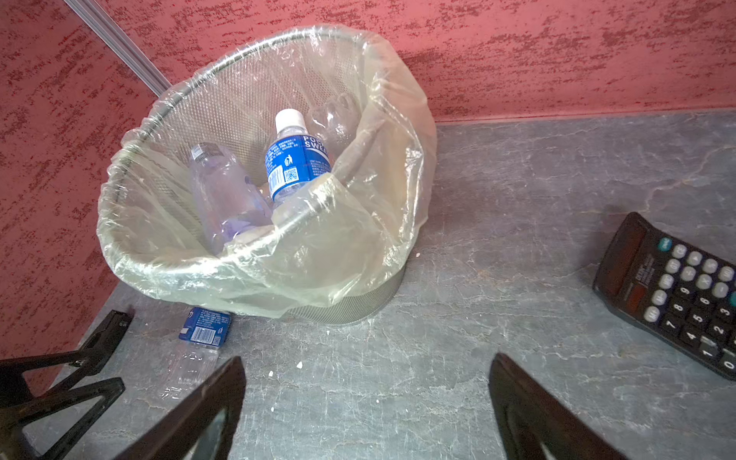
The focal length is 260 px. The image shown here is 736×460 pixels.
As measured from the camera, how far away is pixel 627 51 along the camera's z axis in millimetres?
385

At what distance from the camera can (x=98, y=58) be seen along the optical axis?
57.4cm

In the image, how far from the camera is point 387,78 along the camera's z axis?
18.8 cm

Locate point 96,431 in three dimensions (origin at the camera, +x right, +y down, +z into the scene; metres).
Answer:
(-0.443, 0.318, 0.427)

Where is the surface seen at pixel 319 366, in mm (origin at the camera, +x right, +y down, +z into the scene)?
(-64, 193, 379)

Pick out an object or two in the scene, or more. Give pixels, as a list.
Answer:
- black calculator (676, 286)
- bin (350, 307)

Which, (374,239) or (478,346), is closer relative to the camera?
(374,239)

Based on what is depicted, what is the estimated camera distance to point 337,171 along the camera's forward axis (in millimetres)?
153

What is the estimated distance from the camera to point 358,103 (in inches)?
11.11

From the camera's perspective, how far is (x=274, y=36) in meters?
0.283

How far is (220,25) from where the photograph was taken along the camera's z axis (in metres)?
0.513

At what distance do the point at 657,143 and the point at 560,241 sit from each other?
22.1 cm

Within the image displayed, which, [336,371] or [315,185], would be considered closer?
[315,185]

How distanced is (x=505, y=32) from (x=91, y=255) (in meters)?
0.934

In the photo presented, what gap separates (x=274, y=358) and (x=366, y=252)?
321 mm

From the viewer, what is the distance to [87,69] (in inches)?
22.10

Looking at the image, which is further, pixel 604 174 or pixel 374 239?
pixel 604 174

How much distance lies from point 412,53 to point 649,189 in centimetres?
41.3
